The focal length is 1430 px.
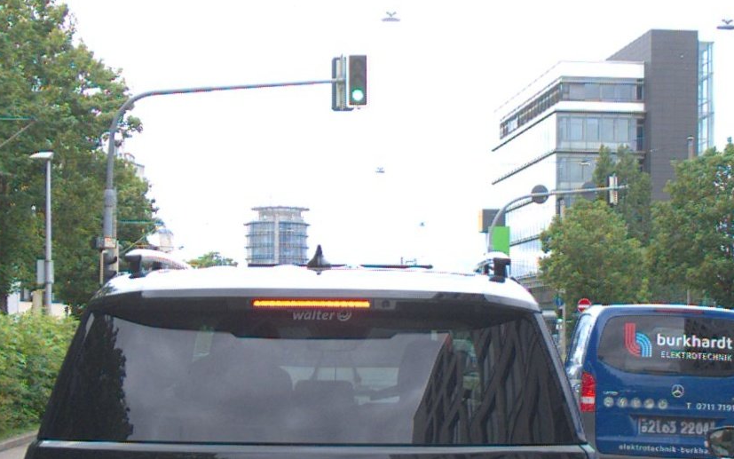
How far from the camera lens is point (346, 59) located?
2709 cm

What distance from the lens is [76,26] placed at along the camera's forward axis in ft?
165

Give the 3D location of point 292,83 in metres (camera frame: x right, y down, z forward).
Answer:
(-1.41, -2.62, 27.24)

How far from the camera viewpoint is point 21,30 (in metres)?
43.7

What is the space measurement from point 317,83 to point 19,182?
2398 cm

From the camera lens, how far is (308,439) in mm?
3771

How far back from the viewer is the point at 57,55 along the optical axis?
48.6m

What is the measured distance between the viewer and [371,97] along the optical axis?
1055 inches

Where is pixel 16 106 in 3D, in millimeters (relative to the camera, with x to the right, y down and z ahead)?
(-10005, -3307, 41282)

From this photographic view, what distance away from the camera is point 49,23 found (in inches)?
1859

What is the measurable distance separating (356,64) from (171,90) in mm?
3636

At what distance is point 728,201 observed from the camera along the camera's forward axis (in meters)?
63.5

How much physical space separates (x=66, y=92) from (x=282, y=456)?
46423mm

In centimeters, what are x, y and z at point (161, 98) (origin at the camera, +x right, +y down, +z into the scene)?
(-393, -239, 2772)

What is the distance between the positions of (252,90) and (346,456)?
23.8 metres

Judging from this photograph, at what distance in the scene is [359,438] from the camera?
3.74 m
